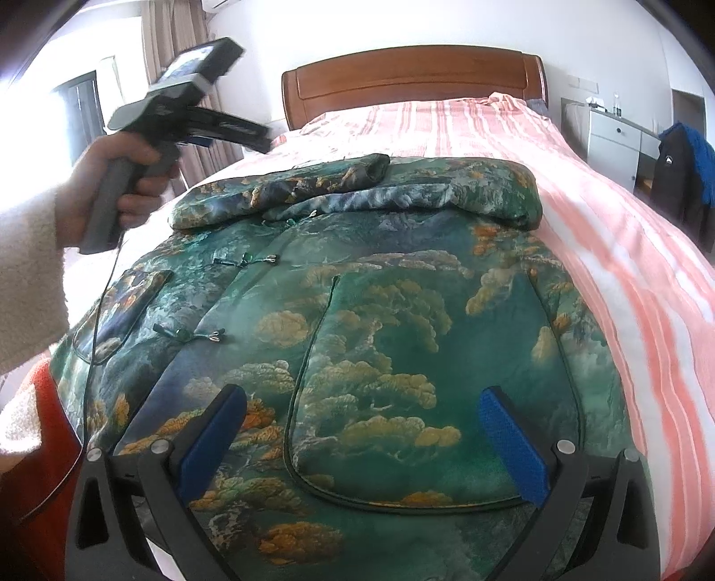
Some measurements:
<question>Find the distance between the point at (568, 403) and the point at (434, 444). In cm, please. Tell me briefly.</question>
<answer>I get 6.2 cm.</answer>
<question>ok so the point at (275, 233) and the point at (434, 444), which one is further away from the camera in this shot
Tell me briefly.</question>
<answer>That would be the point at (275, 233).</answer>
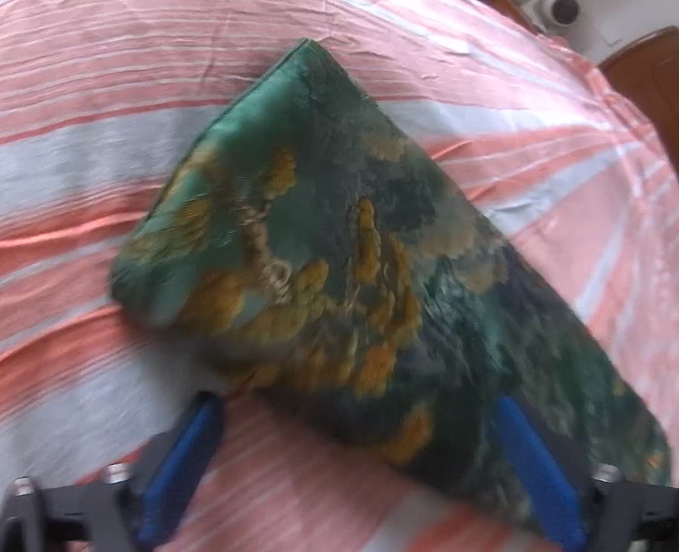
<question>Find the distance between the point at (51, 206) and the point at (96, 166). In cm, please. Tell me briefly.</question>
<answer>I get 2.3 cm.</answer>
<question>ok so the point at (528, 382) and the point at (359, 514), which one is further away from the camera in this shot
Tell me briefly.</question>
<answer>That would be the point at (528, 382).</answer>
